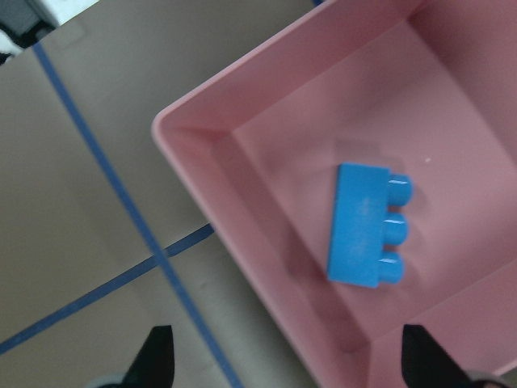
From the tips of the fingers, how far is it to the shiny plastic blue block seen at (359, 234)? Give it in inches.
6.0
